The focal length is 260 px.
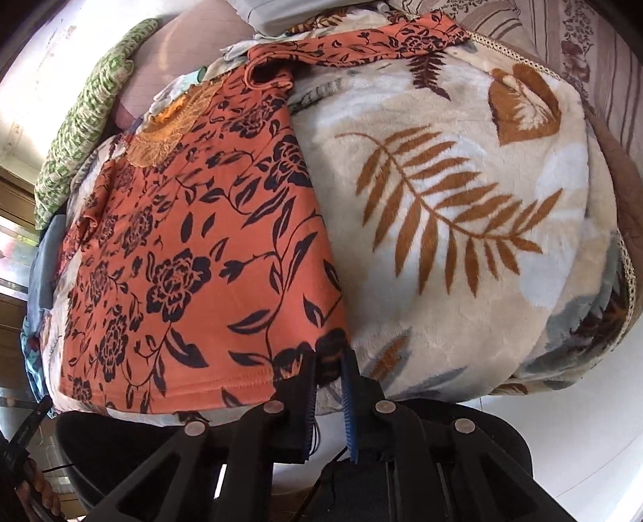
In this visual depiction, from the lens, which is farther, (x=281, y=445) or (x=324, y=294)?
(x=324, y=294)

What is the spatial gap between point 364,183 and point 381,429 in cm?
17.0

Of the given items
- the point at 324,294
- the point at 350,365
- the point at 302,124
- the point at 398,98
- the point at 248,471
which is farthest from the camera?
the point at 302,124

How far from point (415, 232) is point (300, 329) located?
0.331ft

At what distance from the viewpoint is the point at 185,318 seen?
18.4cm

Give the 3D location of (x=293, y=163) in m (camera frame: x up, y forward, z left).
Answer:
(0.082, 0.206, 0.024)

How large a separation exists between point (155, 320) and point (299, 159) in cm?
18.8

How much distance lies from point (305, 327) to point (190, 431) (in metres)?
0.095

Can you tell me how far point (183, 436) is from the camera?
0.186 feet

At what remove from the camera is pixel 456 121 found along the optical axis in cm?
18.9

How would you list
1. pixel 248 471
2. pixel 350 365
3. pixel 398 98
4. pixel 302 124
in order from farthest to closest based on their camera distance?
pixel 302 124
pixel 398 98
pixel 350 365
pixel 248 471

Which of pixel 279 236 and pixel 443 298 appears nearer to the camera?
pixel 443 298

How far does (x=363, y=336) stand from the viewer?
0.546 feet

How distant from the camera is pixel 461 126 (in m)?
0.186

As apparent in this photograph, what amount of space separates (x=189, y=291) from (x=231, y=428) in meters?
0.153

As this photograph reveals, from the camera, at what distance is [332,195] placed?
0.651 ft

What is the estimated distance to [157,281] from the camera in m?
0.216

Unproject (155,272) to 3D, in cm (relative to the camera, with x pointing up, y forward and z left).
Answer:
(-0.7, 22.2, 16.6)

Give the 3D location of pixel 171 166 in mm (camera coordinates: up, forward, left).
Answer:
(138, 303, 208)

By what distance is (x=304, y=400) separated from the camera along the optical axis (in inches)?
3.16

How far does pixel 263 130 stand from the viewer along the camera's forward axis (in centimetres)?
24.7

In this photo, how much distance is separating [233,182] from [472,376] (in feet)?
0.846

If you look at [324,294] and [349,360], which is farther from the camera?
[324,294]
